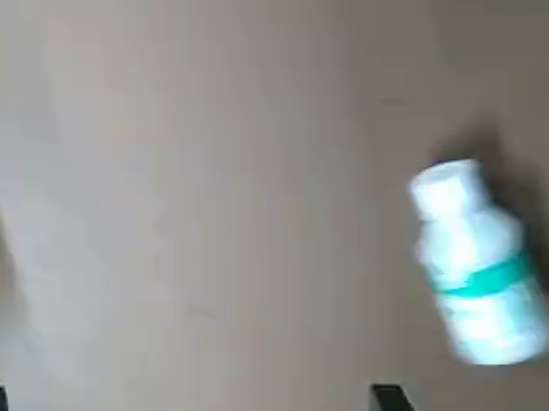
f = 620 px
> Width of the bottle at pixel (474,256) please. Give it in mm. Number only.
46
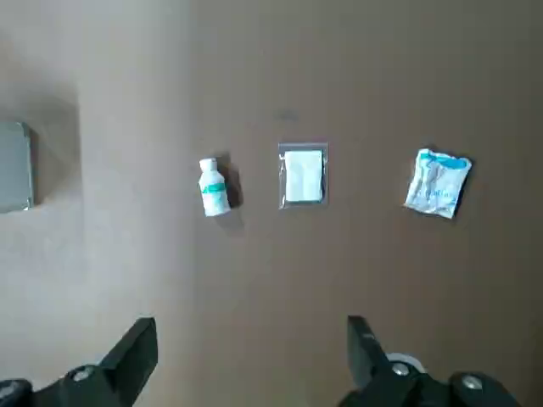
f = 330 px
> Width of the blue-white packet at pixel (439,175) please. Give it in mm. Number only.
88
